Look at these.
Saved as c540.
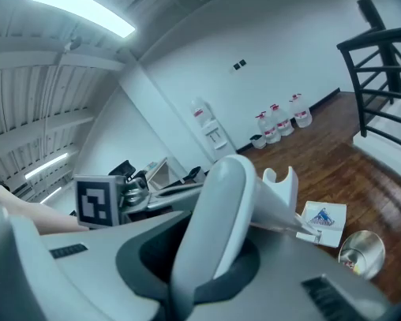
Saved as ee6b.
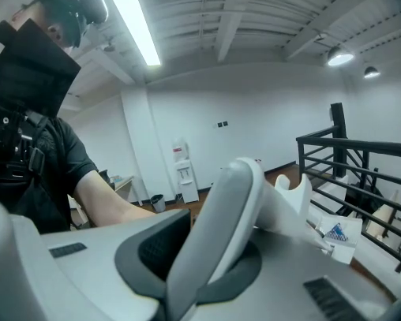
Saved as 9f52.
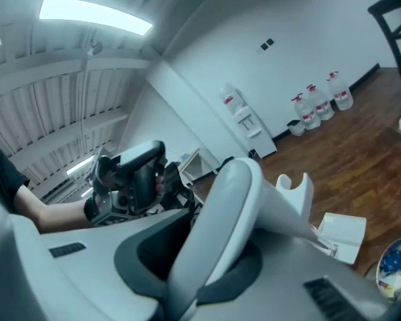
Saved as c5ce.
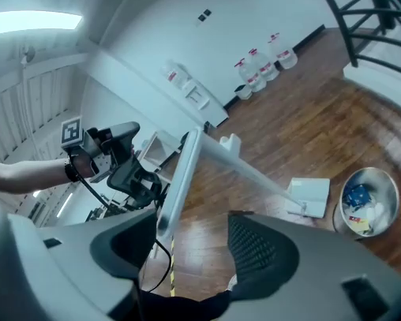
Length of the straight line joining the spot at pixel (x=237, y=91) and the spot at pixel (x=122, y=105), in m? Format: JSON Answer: {"result_m": 2.20}
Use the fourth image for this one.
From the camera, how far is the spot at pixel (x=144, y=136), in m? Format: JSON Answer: {"result_m": 2.47}
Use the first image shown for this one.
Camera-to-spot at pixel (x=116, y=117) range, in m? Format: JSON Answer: {"result_m": 2.19}
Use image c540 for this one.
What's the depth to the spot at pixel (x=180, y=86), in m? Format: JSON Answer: {"result_m": 1.82}
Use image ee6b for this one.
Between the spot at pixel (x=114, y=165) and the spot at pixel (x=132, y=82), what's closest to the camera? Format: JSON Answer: {"result": "spot at pixel (x=132, y=82)"}
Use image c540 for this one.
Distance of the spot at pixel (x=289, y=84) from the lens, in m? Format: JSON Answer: {"result_m": 1.53}
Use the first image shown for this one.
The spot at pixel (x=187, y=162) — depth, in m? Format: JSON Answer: {"result_m": 2.38}
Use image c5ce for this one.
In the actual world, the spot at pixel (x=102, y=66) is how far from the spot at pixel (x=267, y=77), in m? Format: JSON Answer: {"result_m": 2.73}
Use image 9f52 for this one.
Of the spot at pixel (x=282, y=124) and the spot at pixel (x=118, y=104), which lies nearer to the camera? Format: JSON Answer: {"result": "spot at pixel (x=282, y=124)"}
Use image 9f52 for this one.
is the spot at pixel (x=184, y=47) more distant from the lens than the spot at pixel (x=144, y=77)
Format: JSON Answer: {"result": false}
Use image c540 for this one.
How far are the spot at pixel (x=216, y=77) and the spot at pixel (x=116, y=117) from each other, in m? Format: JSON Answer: {"result_m": 2.25}
